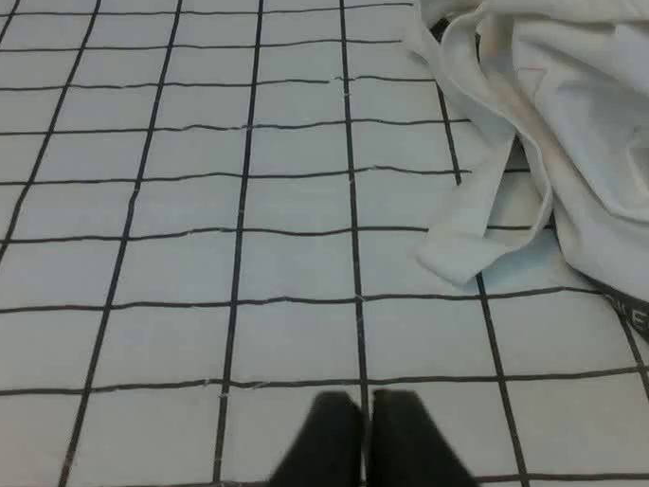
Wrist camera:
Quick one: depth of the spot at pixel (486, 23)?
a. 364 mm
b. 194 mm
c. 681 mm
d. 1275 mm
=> a
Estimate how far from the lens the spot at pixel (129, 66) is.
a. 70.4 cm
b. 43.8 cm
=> b
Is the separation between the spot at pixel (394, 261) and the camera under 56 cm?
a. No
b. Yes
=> b
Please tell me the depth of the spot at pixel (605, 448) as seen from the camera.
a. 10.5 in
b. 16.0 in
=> a
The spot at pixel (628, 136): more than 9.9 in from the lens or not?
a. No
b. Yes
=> b
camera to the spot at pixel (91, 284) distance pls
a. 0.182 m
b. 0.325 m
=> b
